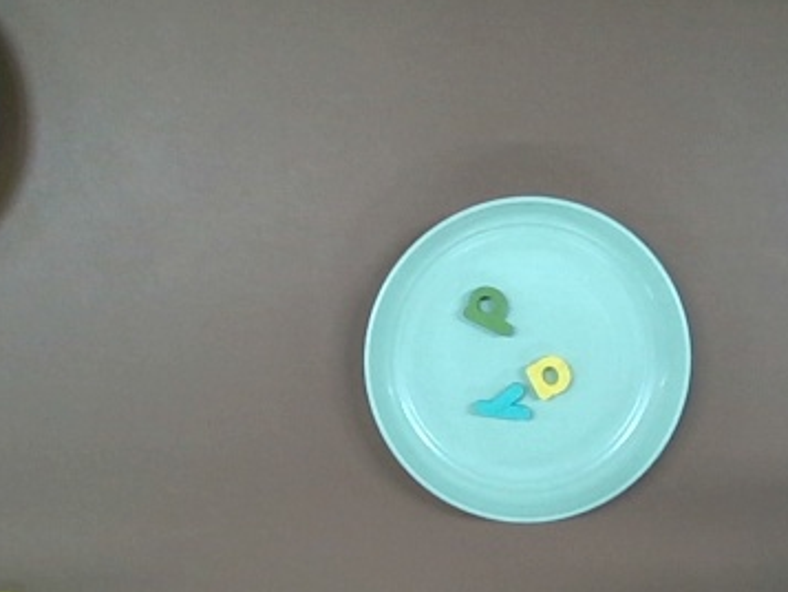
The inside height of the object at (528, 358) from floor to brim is 2 centimetres.
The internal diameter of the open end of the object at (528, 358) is 19 centimetres.
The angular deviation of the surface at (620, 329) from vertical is 84°.
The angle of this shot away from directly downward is 5°.
